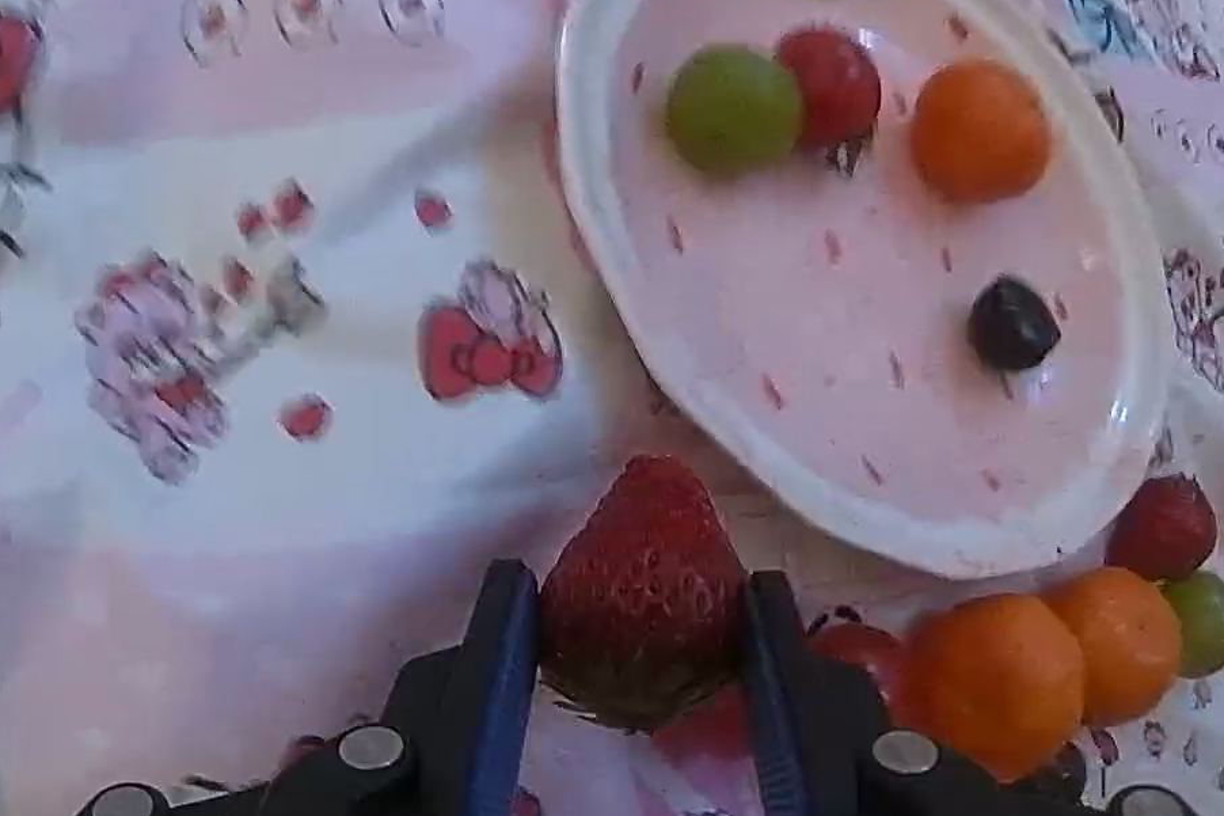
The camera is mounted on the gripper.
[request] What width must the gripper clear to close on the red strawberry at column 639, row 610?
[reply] approximately 2.7 cm
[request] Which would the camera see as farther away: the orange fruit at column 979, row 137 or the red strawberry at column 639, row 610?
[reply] the orange fruit
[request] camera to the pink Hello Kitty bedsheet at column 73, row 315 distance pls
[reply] approximately 13.4 cm
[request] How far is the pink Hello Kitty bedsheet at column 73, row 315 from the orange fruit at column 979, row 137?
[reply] approximately 22.1 cm
